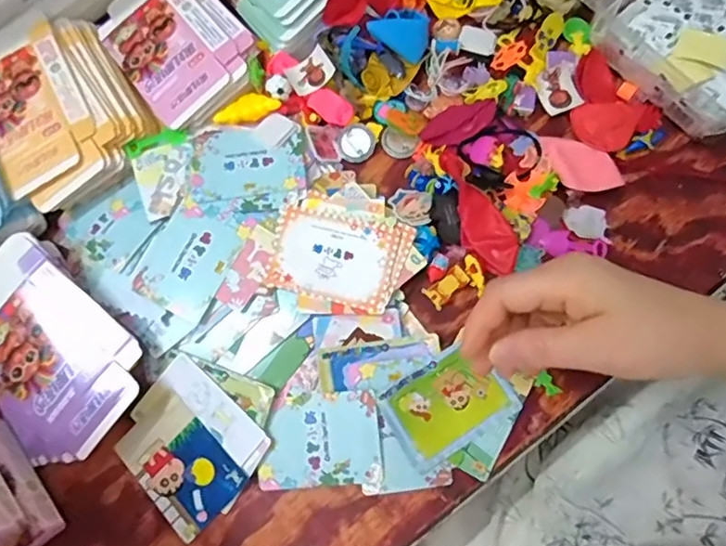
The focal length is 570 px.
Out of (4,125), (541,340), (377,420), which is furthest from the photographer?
(4,125)

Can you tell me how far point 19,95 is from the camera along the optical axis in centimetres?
44.6

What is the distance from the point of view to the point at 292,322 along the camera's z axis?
0.406 metres

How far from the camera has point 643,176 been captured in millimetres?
428

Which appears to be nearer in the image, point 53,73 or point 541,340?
point 541,340

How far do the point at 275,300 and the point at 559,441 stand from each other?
0.854 ft

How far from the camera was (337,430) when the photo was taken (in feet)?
1.293

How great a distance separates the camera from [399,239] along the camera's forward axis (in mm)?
415

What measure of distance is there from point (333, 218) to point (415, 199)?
0.066m

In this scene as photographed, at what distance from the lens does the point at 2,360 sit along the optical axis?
401 millimetres

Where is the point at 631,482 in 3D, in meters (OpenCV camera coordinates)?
(0.183, 0.142, 0.388)

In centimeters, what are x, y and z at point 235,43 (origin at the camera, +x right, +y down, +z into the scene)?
(-10.2, -18.4, 44.8)

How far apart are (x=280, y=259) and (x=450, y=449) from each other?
0.178m

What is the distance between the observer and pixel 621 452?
43.3 cm

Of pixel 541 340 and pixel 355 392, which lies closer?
pixel 541 340

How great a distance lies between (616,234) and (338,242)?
0.207m

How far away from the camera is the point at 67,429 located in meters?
0.389

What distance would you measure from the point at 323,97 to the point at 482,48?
0.139 m

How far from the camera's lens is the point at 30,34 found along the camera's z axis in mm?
454

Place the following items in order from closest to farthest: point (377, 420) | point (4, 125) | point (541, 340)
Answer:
point (541, 340) → point (377, 420) → point (4, 125)

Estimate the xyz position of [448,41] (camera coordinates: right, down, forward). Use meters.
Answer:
(0.069, -0.187, 0.448)

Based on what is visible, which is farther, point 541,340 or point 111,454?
point 111,454

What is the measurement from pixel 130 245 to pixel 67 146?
9.1 cm
